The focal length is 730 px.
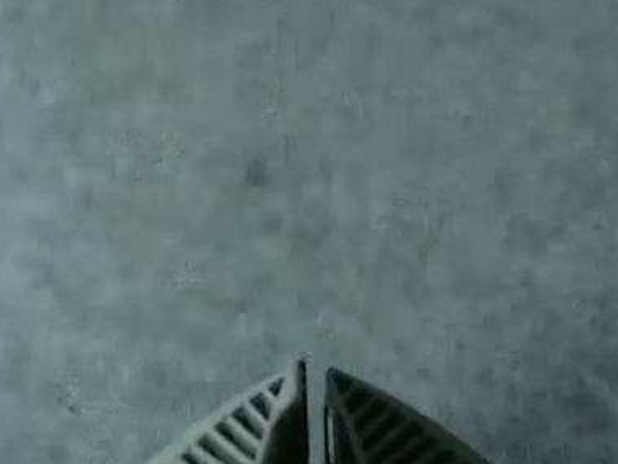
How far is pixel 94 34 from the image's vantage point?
399 millimetres

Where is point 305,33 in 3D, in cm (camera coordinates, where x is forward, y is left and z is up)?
(39.6, 0.1, 10.5)

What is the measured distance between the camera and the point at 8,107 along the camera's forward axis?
371 millimetres

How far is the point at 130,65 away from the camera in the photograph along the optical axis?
386 millimetres

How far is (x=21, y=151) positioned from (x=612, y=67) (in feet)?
0.972

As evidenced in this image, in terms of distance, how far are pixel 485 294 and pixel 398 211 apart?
5.6 cm

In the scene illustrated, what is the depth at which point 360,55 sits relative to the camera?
1.268 ft

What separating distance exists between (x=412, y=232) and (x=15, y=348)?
168mm

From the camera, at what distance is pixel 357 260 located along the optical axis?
0.318 metres

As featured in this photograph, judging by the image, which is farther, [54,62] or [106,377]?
[54,62]

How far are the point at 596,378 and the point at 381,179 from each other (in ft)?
0.431

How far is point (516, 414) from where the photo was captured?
276 millimetres

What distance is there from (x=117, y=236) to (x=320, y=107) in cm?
11.6

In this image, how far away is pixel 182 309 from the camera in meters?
0.306

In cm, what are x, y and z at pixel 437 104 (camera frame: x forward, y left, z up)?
(36.7, -6.5, 6.4)

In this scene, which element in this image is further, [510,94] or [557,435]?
[510,94]

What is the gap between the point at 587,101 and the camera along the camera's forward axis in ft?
1.204

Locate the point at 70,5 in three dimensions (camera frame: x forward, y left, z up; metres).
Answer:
(0.410, 0.124, 0.119)

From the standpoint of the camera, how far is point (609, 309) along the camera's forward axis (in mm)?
302

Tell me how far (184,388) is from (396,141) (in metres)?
0.154

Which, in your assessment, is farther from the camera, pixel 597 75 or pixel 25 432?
pixel 597 75
